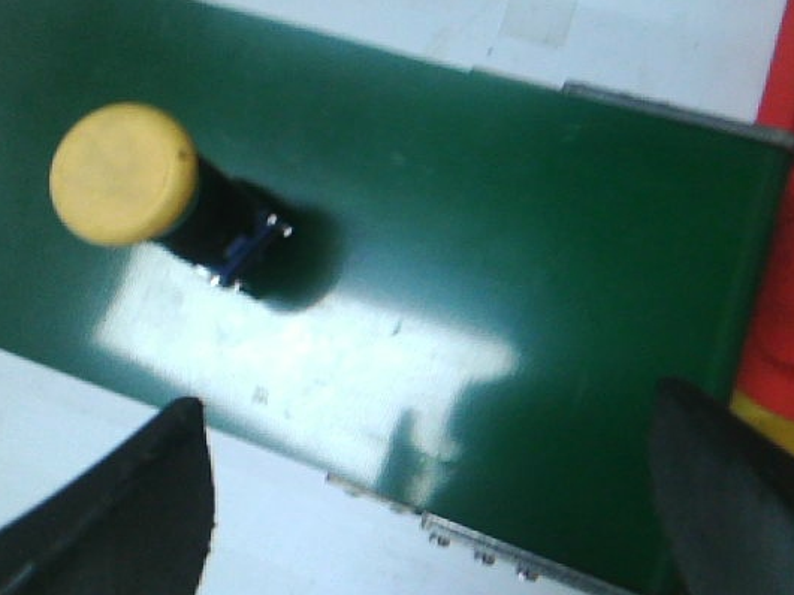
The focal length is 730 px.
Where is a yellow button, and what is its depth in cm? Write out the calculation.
Pixel: (124, 163)
Endpoints: (50, 174), (198, 174)
Span in pixels = 198 - 50 = 148 px
Actual span: about 3.5 cm
Distance from the camera = focal length * actual span / span in pixels = 730 * 3.5 / 148 = 17.3 cm
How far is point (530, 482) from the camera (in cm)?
22.4
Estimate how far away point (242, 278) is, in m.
0.234
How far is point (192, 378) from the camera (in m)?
0.244
